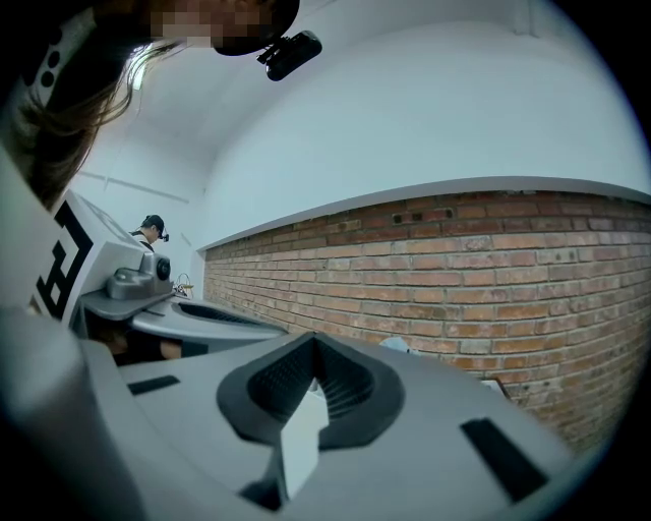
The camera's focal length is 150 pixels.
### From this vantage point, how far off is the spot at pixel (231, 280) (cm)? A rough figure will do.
127 cm.

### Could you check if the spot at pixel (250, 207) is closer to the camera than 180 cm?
Yes.

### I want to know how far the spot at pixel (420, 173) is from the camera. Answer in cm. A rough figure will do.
39 cm.

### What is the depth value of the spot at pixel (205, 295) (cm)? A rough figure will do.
170 cm.

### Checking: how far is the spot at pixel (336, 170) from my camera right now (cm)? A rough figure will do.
57 cm.

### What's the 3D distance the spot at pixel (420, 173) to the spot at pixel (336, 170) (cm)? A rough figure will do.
32 cm.

